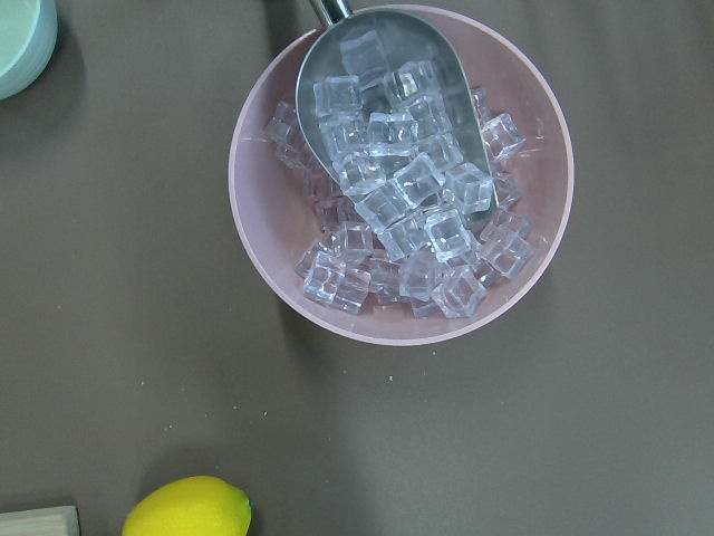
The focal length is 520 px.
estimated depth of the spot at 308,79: 0.302m
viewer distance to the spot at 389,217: 0.309m
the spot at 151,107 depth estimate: 0.407m
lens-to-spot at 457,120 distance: 0.308m
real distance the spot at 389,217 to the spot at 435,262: 0.039m
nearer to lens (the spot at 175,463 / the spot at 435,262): the spot at 435,262
